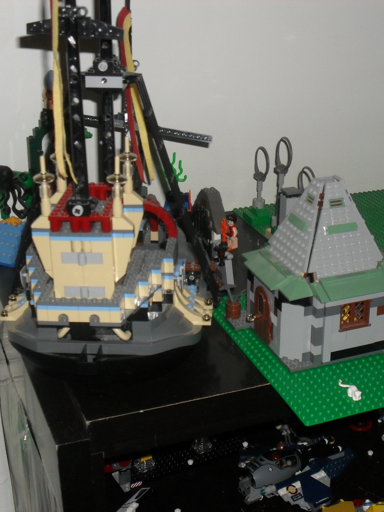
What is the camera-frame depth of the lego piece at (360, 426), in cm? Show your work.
Opposite edges: (350, 427), (372, 423)
Actual size parallel to the image plane ≈ 3.6 cm
Apparent size = √((372 − 350)² + (427 − 423)²) = 22 px
Focal length ≈ 830 px
Distance = focal length × actual size ÷ apparent size = 830 × 3.6 ÷ 22 = 135.8 cm
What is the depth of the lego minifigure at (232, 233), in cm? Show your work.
Opposite edges: (231, 211), (231, 251)
Actual size parallel to the image plane ≈ 5.0 cm
Apparent size = 251 − 211 = 40 px
Distance = focal length × actual size ÷ apparent size = 830 × 5.0 ÷ 40 = 103.8 cm
